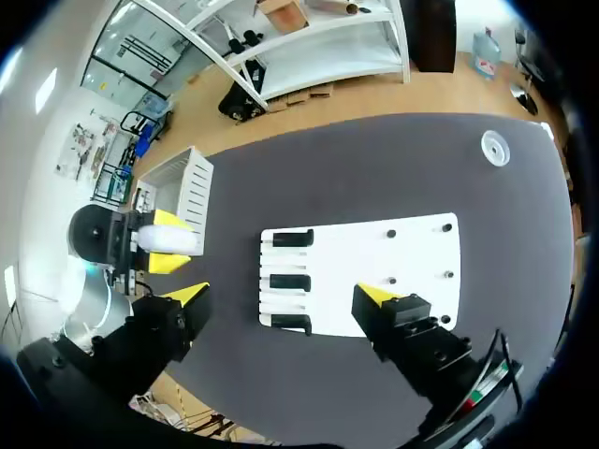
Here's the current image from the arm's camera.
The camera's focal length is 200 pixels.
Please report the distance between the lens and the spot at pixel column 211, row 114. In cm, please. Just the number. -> 187.8
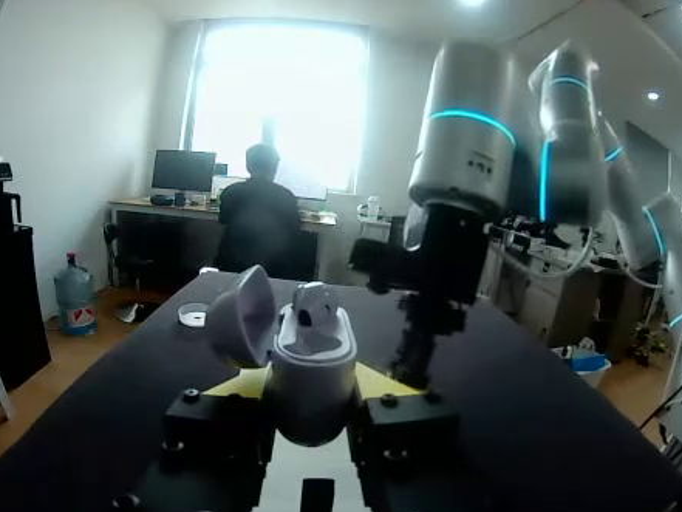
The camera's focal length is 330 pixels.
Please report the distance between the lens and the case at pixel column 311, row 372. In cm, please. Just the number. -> 8.3
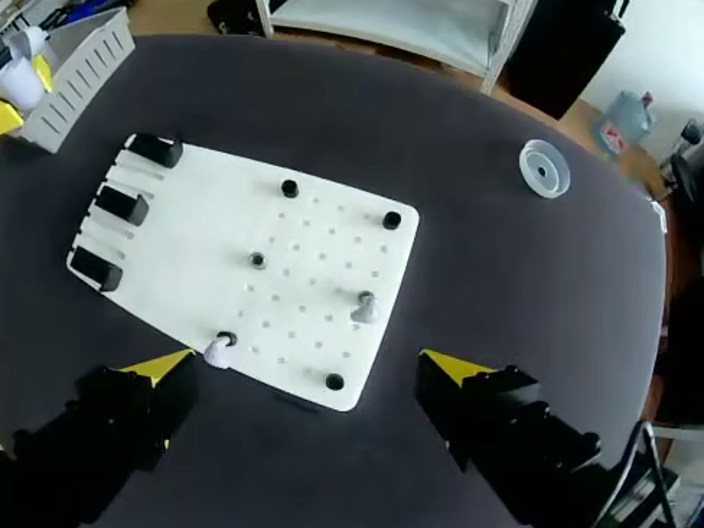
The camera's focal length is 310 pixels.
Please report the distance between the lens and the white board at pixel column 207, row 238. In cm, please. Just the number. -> 21.9
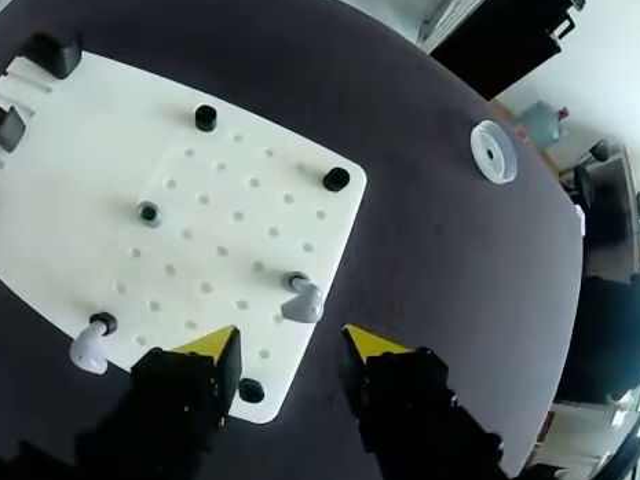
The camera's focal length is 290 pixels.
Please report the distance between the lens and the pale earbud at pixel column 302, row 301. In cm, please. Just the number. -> 11.7
